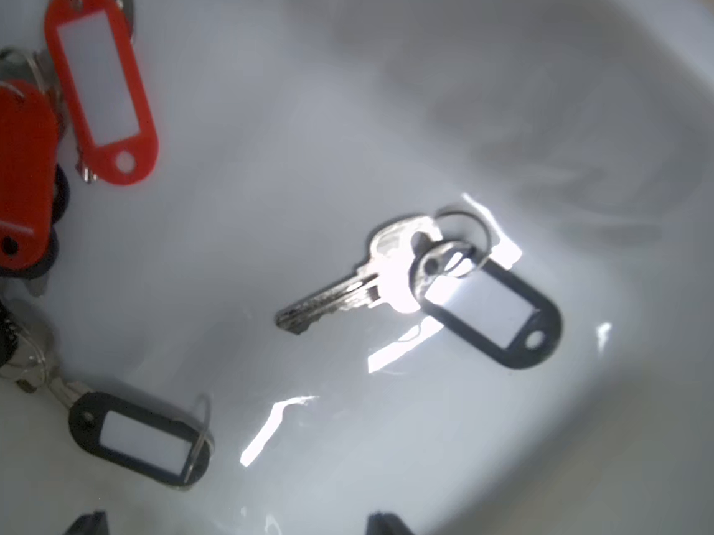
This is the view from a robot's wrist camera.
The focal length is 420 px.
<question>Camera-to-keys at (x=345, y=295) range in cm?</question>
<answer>About 13.3 centimetres</answer>
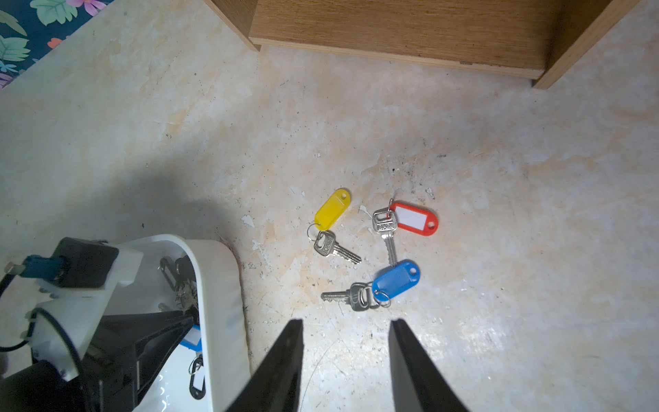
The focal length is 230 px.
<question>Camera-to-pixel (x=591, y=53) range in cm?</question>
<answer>About 19.3 centimetres</answer>
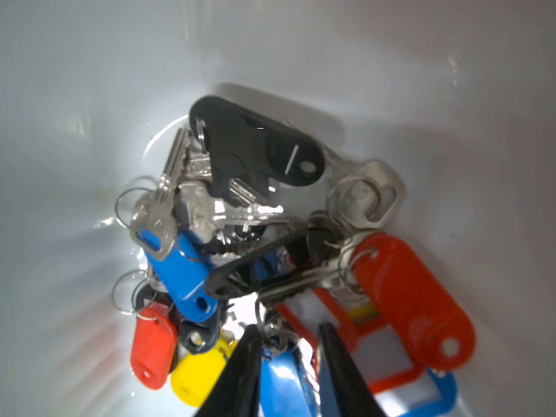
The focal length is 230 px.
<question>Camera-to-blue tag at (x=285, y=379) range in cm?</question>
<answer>About 9.8 centimetres</answer>
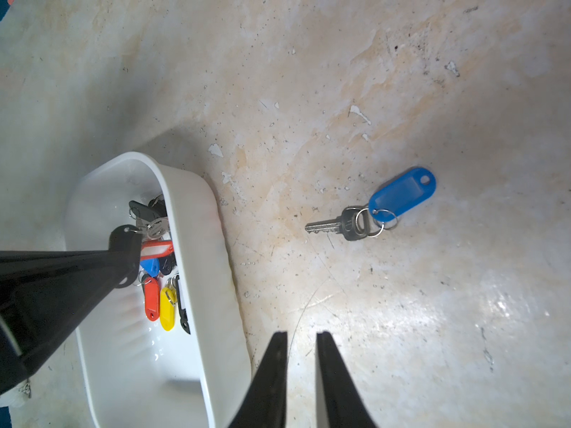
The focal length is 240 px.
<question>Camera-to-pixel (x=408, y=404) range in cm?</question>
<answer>About 17.6 centimetres</answer>
